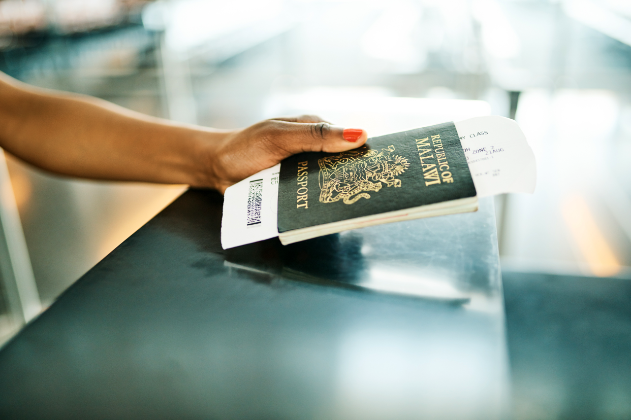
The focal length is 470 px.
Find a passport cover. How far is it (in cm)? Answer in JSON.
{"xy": [373, 177], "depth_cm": 30.2}
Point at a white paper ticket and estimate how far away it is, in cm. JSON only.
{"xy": [479, 145], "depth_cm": 29.9}
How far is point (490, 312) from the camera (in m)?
0.239
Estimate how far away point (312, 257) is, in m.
0.292
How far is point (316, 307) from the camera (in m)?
0.248
